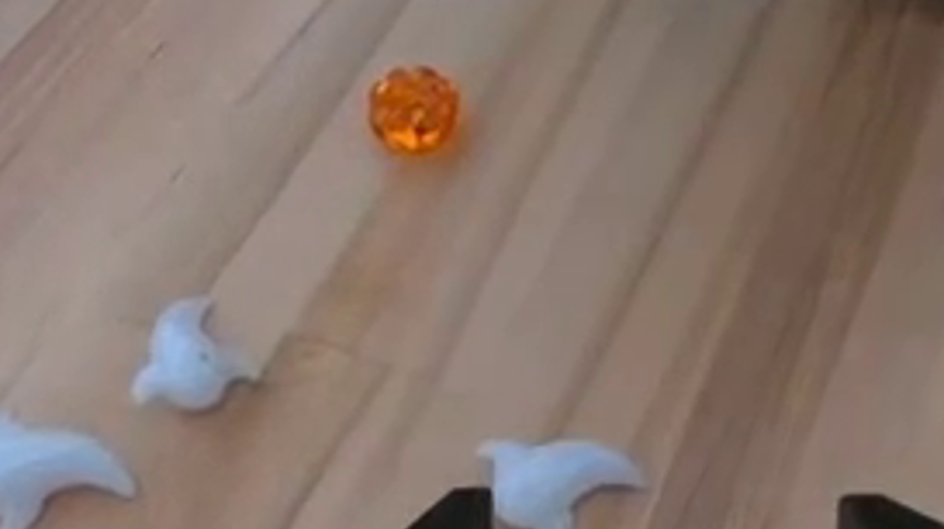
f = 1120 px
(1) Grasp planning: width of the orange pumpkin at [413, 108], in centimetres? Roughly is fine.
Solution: 2 centimetres
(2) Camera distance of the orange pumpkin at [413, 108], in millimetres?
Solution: 278 millimetres
